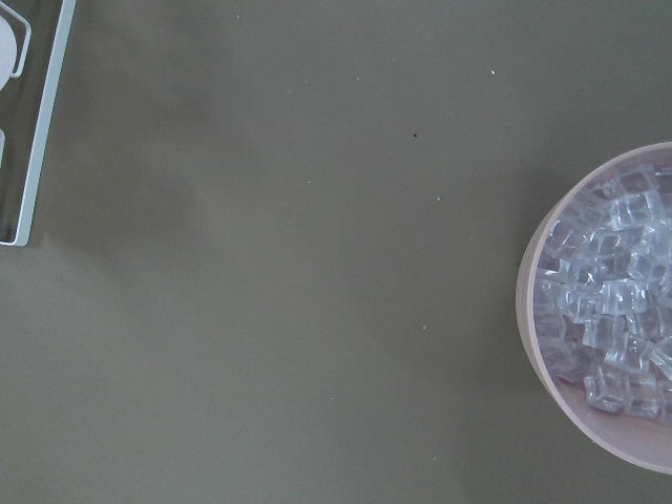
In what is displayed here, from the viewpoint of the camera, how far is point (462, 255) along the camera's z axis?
38.2 centimetres

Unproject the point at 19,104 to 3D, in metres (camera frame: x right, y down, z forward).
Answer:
(-0.247, -0.117, 0.378)

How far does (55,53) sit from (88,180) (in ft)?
0.344

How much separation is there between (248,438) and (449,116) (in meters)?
0.296

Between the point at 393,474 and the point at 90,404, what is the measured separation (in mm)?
237

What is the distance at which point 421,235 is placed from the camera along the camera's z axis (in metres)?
0.383

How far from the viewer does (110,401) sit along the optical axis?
37.3 cm

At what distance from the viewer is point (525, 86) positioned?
15.35 inches

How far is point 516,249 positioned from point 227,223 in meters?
0.227

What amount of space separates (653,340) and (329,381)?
23.2 centimetres

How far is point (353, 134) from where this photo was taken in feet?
1.266

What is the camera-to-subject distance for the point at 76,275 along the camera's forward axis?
37.7 centimetres

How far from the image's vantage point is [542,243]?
0.980 ft

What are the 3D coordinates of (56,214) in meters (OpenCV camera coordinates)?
(-0.218, -0.031, 0.379)

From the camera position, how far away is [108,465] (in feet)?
1.215

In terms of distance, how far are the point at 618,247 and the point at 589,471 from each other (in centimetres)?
18.0

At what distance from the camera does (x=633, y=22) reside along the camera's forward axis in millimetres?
394

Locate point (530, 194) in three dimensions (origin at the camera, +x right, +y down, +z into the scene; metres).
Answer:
(0.153, -0.047, 0.386)
